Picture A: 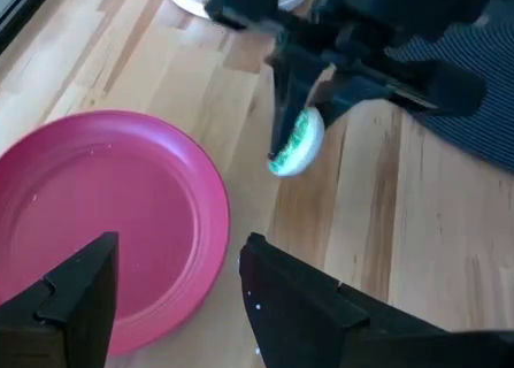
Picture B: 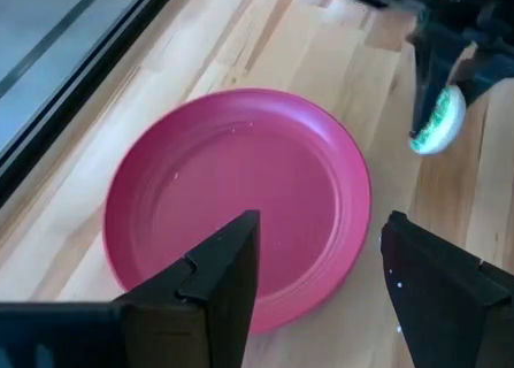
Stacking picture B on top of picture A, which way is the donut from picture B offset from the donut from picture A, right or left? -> right
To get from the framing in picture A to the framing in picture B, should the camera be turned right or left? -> left
